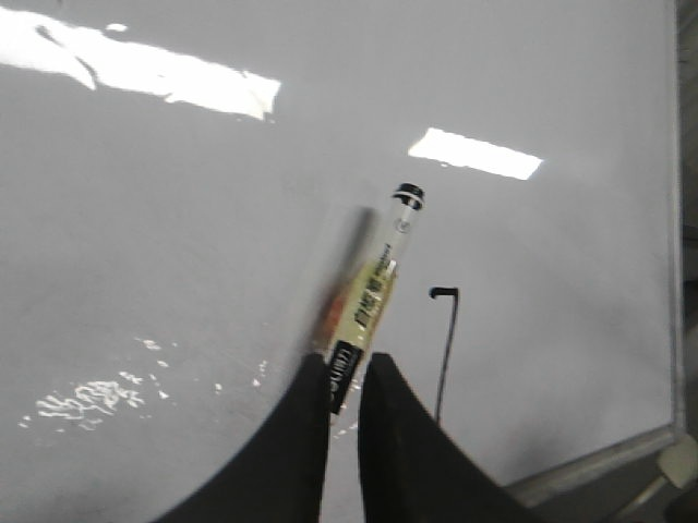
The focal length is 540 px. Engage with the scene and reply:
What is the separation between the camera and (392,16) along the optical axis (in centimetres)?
29.1

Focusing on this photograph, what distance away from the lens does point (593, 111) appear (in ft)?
1.41

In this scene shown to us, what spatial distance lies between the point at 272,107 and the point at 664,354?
45.3 centimetres

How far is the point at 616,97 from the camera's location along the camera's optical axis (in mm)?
459

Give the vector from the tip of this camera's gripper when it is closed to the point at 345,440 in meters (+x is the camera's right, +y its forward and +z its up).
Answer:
(-0.002, 0.146, -0.065)

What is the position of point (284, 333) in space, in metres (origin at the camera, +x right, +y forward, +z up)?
(-0.030, 0.245, -0.043)

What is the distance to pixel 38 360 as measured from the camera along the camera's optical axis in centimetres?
18.8

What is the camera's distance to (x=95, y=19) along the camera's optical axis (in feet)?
0.67

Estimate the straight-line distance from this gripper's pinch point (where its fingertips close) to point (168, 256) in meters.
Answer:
0.13

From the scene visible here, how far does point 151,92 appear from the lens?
0.21 metres

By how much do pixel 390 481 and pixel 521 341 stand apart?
0.994ft

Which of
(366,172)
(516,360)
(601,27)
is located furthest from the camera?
(601,27)

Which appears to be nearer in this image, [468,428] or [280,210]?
[280,210]

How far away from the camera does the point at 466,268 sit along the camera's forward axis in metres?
0.32

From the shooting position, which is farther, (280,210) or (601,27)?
(601,27)

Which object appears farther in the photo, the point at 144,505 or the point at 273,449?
the point at 144,505

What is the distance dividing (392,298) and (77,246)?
151 millimetres

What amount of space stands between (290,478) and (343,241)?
0.658 feet

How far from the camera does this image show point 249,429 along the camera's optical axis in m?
0.23

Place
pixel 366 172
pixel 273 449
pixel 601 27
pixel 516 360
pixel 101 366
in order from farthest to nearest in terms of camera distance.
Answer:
pixel 601 27
pixel 516 360
pixel 366 172
pixel 101 366
pixel 273 449

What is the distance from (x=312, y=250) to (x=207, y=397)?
0.08 m

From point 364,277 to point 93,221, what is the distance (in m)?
0.12

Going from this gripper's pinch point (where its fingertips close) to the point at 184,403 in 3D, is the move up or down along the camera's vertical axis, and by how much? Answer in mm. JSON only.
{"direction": "down", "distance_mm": 33}

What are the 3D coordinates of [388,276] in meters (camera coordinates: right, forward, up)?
(0.019, 0.260, -0.018)

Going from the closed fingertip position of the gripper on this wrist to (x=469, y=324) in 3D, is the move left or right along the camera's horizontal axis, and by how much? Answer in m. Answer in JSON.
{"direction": "right", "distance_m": 0.072}

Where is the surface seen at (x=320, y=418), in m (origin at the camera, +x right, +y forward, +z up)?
(-0.005, 0.085, -0.028)

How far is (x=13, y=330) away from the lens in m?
0.18
